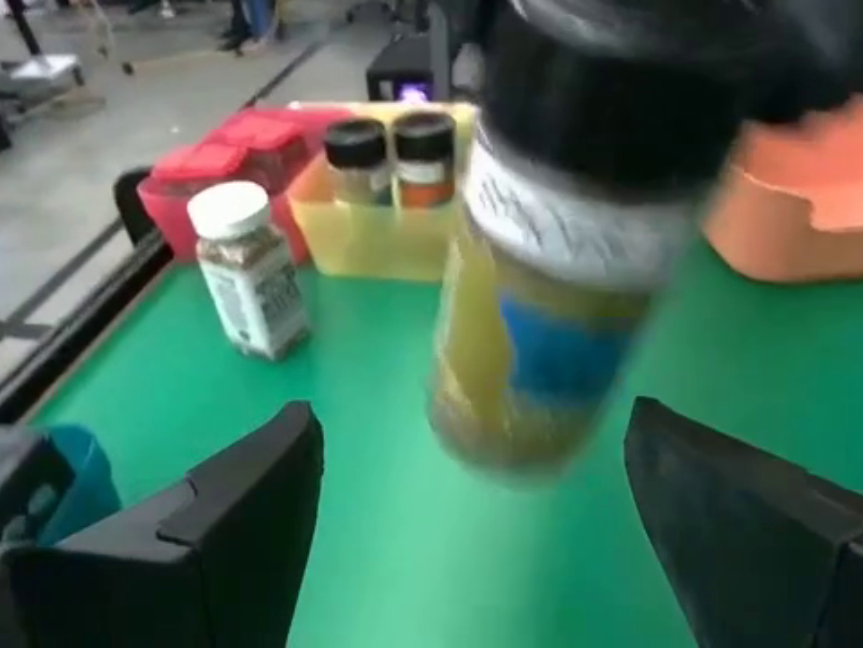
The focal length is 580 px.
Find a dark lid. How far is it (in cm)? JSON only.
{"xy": [355, 135], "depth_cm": 40.2}
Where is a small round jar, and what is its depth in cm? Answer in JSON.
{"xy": [423, 128], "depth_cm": 40.1}
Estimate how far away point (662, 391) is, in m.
0.342
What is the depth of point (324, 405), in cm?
35.6
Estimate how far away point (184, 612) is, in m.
0.055
